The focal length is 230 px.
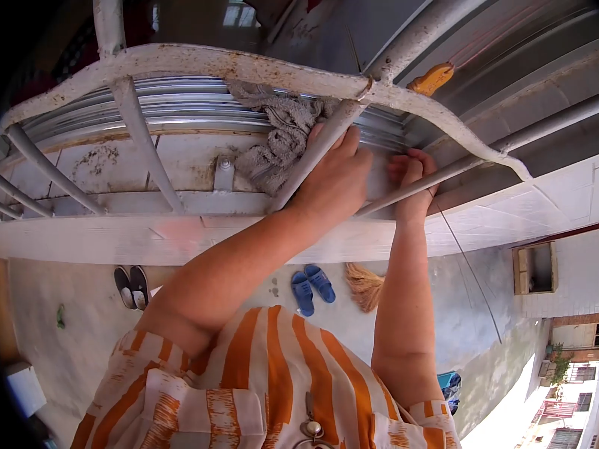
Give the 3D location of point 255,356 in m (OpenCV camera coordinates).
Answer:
(-0.045, 0.121, 0.187)

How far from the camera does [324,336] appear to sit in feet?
1.108

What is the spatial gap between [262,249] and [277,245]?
17 millimetres

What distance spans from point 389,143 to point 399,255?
0.636 feet

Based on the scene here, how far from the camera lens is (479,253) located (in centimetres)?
185.8

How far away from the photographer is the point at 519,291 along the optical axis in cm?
214.1

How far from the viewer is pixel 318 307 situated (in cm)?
133.1

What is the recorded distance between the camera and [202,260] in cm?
23.8

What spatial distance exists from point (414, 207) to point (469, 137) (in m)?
0.192

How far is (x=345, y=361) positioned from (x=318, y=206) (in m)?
0.197

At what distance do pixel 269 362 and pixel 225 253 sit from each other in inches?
4.76

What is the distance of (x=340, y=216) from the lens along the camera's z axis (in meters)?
0.258

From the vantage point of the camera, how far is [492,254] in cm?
200.1

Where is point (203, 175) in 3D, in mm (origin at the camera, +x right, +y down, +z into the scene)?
(-122, -62, 268)

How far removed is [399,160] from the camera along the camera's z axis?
340 mm

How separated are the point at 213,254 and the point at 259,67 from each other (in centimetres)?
24.4

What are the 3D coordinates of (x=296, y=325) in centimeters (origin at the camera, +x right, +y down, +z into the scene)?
(-0.8, 17.3, 37.1)

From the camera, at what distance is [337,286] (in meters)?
1.377
